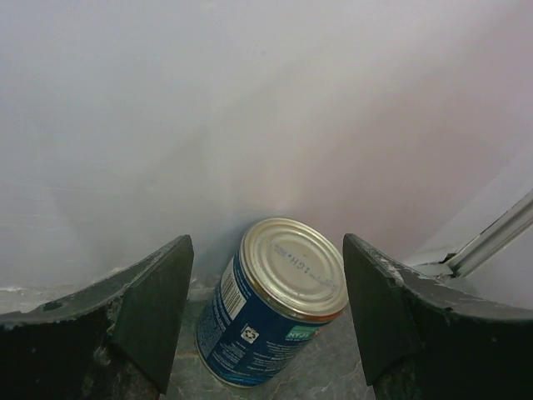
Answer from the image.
The tin — how long is it?
Answer: ~13.4 cm
Quick check: width of the tin?
Answer: ~7.3 cm
